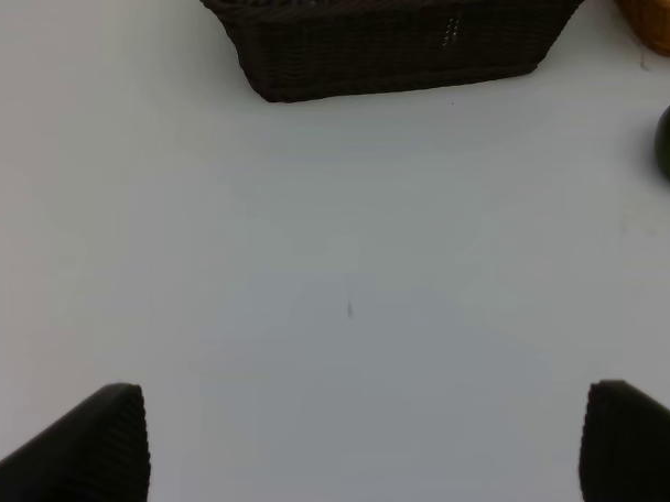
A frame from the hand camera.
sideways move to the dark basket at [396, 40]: 3.5 cm to the right
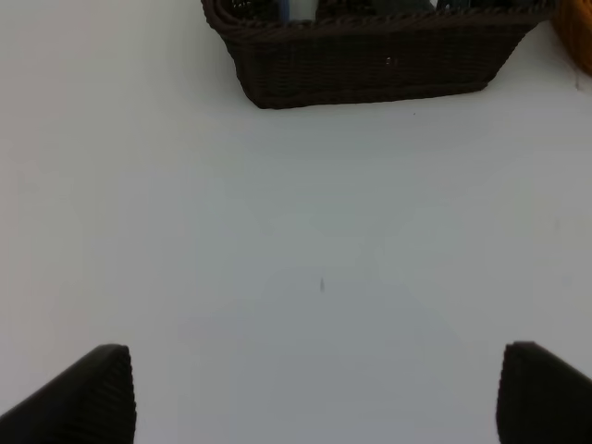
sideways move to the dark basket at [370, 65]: 6.0 cm to the right
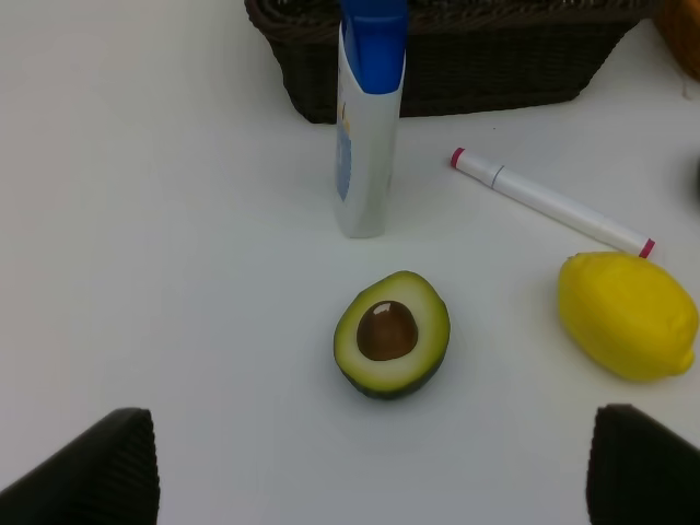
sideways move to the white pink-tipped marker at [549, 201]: 14.1 cm to the right
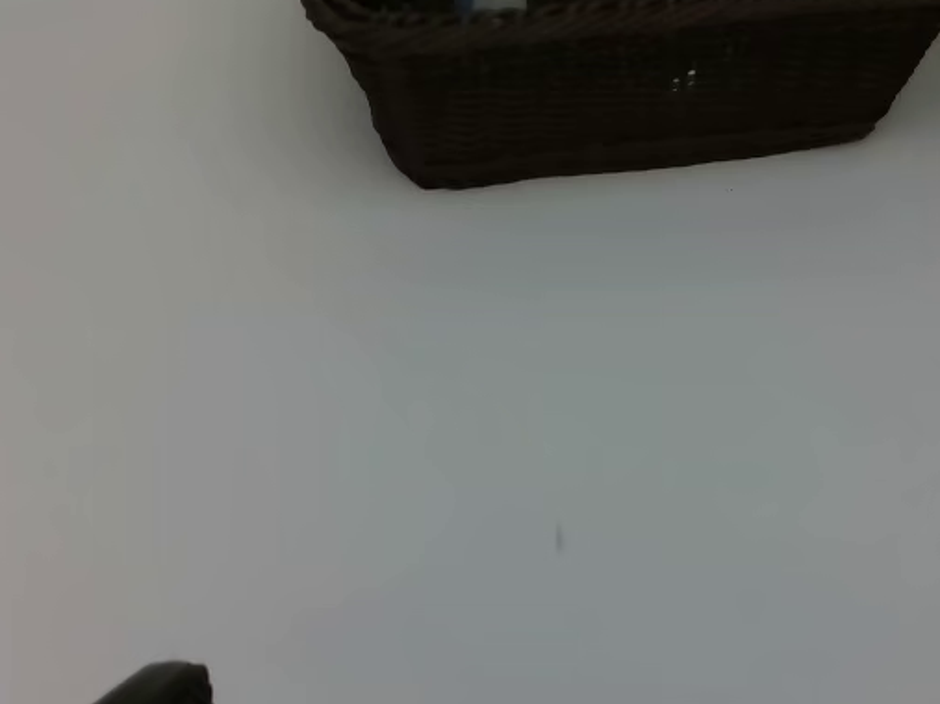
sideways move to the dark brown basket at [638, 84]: 3.6 cm to the right
